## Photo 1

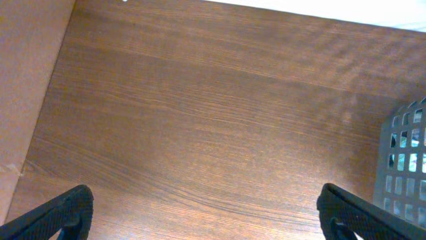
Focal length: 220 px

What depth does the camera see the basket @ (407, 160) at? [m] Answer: 0.332 meters, roughly.
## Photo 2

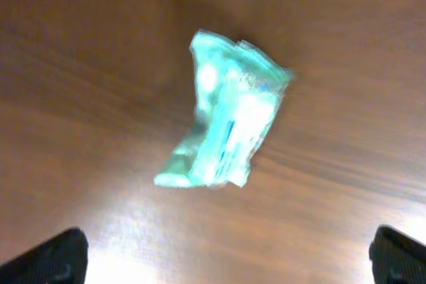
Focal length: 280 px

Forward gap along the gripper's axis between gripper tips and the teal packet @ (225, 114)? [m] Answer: 0.115 meters in the pointing direction.
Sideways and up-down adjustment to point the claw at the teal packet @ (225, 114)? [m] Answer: I'd say 0.009 meters to the left and 0.005 meters up.
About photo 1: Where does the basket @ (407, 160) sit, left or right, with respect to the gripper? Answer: Pretty sure it's right.
